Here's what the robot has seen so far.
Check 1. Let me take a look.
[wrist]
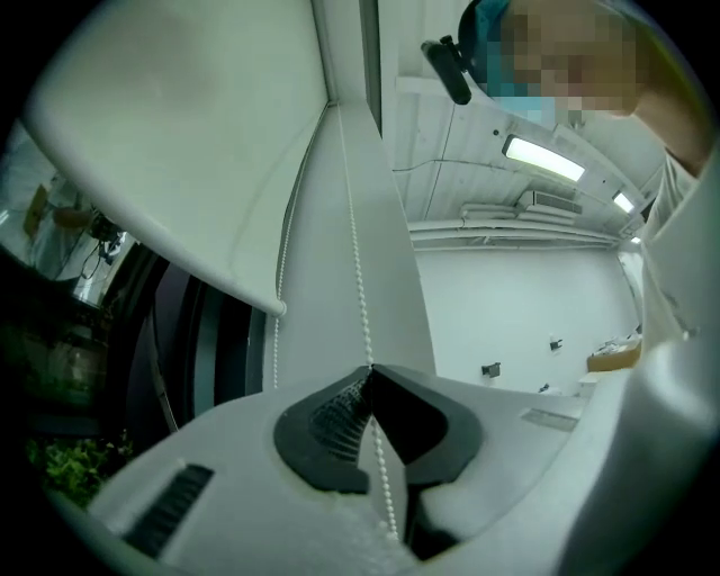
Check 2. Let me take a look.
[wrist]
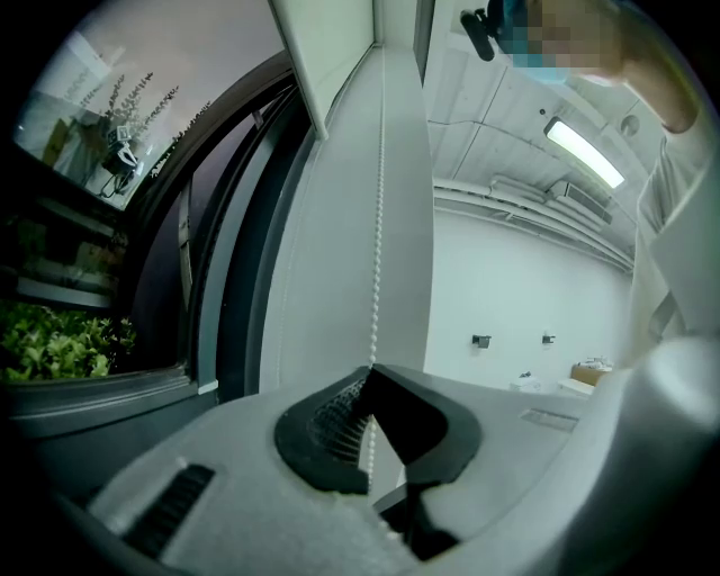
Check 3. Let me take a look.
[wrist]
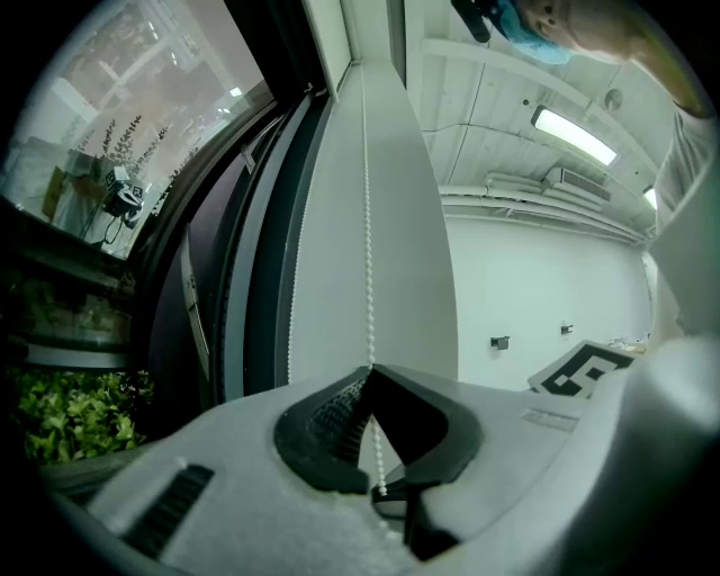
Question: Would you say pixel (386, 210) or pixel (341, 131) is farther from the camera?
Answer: The more distant is pixel (341, 131).

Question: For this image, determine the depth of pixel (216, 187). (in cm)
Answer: 27.5 cm from the camera.

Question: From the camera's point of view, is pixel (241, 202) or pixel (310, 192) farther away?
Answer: My answer is pixel (310, 192).

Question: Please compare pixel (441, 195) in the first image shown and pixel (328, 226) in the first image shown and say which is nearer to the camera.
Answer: Looks like pixel (328, 226) in the first image shown.

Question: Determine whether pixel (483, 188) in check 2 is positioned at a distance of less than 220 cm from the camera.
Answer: Yep.

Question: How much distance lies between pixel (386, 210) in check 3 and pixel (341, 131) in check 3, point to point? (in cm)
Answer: The distance is about 27.5 cm.

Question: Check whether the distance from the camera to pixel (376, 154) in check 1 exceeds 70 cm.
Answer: Nope.

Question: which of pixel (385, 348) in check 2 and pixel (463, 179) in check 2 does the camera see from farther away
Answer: Pixel (463, 179) in check 2 sits farther back.

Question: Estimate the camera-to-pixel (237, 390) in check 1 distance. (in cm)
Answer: Looks like 15.5 cm.

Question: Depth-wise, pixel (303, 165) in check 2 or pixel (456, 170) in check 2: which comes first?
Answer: Pixel (303, 165) in check 2 is nearer.

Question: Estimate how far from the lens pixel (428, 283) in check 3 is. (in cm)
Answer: It's 21.4 cm away.

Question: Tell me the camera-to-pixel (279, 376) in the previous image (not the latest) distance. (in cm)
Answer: 21.4 cm or so.

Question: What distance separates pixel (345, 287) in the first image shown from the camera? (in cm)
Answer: Pixel (345, 287) in the first image shown sits about 23.6 cm away.

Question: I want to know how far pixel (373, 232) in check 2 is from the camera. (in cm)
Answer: It's 23.5 cm away.

